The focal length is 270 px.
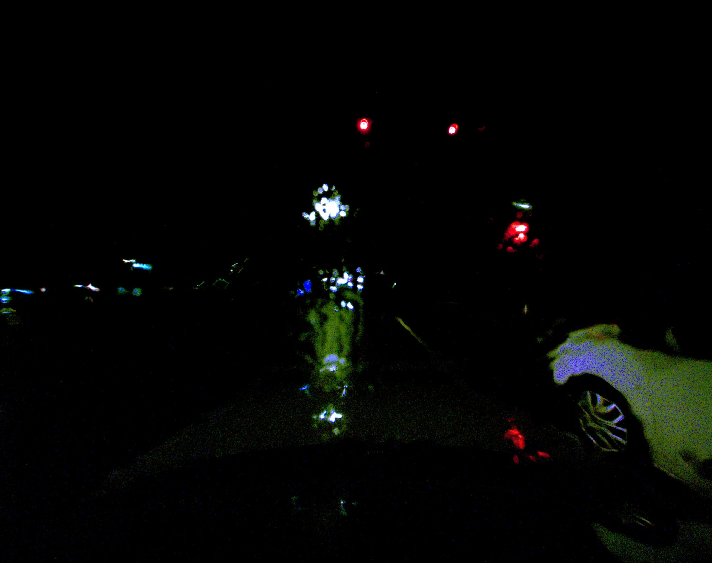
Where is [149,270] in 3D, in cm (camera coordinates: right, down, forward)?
(-1481, -69, 1867)

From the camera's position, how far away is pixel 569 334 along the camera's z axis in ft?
8.09

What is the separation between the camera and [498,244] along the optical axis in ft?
61.5

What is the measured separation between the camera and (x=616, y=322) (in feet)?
7.28

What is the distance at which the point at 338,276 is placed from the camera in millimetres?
28563

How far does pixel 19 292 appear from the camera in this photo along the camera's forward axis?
3251 centimetres

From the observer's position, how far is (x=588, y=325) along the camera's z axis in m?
2.40

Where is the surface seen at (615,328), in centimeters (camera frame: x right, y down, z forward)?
(209, 40, 218)

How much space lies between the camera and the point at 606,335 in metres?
2.26

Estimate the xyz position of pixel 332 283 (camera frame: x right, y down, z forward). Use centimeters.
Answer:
(-308, 41, 2848)

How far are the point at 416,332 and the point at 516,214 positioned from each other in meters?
5.50

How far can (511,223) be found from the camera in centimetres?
952

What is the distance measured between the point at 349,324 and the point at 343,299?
63.1ft

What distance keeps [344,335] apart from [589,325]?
586 cm

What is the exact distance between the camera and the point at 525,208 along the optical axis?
8.65 meters
